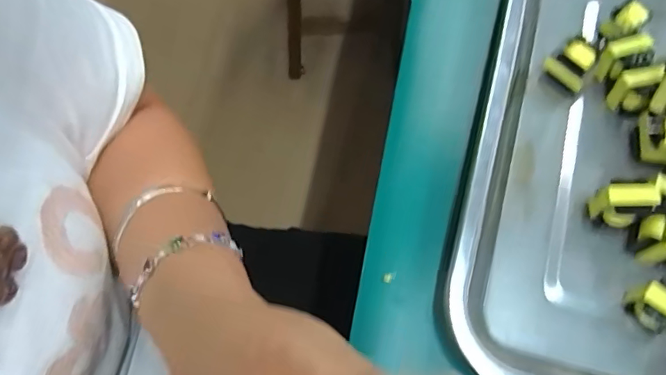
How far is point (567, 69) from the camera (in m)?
0.256
